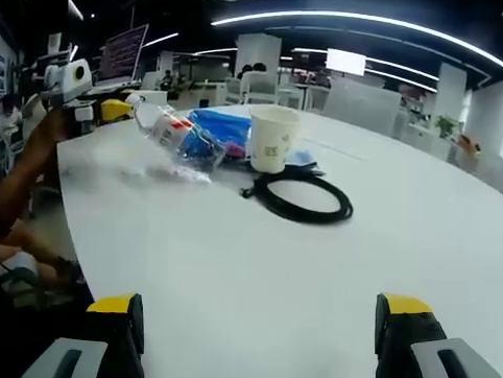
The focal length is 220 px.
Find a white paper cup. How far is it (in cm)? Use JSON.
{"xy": [274, 122], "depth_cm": 27.4}
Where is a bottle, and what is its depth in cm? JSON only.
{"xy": [187, 142], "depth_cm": 29.4}
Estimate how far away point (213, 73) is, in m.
4.72
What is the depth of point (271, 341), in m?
0.13
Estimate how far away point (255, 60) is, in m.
4.22
